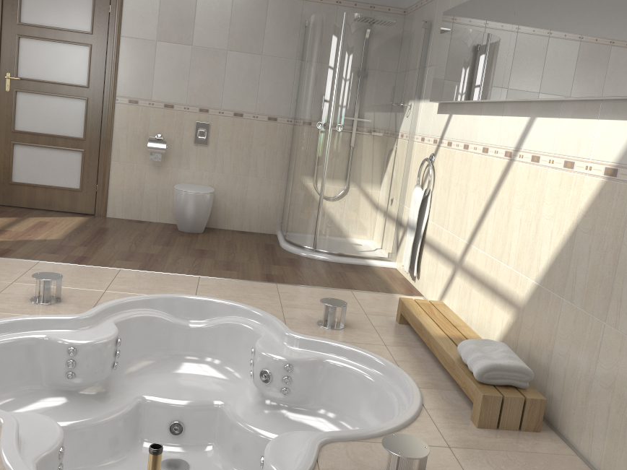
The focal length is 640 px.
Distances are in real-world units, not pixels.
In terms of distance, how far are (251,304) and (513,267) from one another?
4.81ft

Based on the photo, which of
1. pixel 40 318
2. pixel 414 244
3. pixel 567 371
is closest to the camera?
pixel 567 371

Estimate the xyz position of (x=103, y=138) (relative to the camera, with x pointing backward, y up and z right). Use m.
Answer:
(-5.51, 0.84, -1.82)

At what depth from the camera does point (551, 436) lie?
2523 millimetres

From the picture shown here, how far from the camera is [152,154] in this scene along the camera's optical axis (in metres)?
5.46

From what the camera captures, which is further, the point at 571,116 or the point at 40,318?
the point at 40,318

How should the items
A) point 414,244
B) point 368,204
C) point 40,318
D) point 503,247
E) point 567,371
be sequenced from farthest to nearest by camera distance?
point 368,204 > point 414,244 > point 503,247 > point 40,318 > point 567,371

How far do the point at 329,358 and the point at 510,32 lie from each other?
1.85 m

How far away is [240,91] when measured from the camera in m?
5.58

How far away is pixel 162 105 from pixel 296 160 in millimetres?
1314

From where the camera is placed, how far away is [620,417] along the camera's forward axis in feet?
7.23

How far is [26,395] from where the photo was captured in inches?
117

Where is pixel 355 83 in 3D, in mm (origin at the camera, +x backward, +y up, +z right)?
(-4835, 1150, 320)

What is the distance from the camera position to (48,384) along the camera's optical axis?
9.88 feet

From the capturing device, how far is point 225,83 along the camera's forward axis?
5.55 meters

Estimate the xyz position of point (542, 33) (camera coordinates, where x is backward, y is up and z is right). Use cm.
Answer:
(-285, 90, 102)

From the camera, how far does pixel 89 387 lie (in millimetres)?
3119

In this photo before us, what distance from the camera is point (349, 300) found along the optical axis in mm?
4028

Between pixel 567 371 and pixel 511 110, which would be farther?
pixel 511 110

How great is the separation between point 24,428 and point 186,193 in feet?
10.5

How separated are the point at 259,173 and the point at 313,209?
90 cm

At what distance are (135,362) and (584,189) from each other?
239cm

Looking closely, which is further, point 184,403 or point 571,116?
point 184,403
